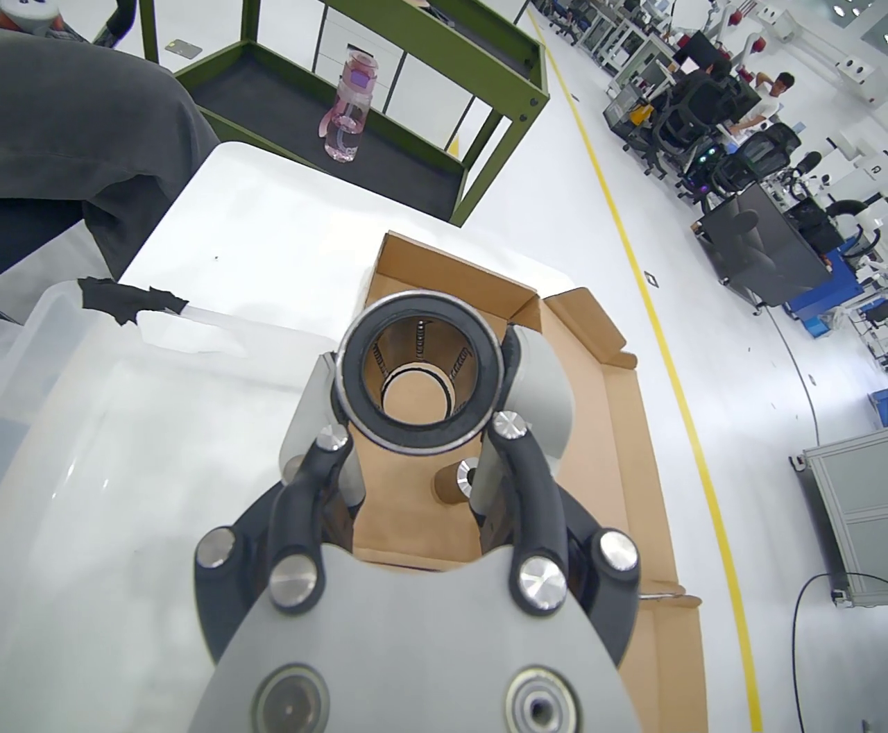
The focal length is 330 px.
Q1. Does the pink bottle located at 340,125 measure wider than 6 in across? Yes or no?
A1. no

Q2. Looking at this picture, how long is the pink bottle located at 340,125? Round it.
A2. 9 in

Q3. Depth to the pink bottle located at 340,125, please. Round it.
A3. 29 in

